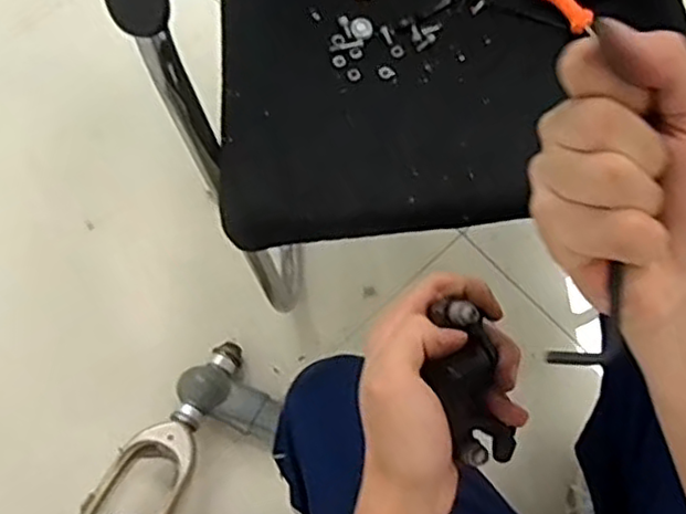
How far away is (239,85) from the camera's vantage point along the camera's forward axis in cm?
74.2

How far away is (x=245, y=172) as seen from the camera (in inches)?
28.16

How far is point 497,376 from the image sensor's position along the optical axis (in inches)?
14.54

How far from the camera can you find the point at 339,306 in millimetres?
1111

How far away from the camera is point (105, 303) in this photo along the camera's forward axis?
3.849 ft

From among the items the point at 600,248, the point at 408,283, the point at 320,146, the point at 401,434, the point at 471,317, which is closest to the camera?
the point at 600,248

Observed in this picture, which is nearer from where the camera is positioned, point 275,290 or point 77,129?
point 275,290

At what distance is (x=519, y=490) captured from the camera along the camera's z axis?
3.133 ft

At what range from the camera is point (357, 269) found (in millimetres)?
1114

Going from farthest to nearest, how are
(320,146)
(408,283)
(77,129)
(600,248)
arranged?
(77,129), (408,283), (320,146), (600,248)

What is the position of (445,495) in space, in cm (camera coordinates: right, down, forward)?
(5.3, 12.4, 36.6)

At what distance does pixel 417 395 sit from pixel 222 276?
87.2 centimetres

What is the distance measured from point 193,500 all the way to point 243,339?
0.237 m

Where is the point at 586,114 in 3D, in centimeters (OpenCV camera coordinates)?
(8.5, -5.0, 24.6)

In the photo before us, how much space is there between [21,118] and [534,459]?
39.54 inches

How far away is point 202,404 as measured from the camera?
1041mm

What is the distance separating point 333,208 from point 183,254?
55.8 centimetres

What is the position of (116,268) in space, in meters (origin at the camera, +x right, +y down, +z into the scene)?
(-0.342, 0.020, 1.194)

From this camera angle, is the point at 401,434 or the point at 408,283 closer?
the point at 401,434

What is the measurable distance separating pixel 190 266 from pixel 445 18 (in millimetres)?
616

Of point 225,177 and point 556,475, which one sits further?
point 556,475

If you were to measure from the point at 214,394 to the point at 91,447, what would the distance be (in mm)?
201

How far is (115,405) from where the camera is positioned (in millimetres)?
1114
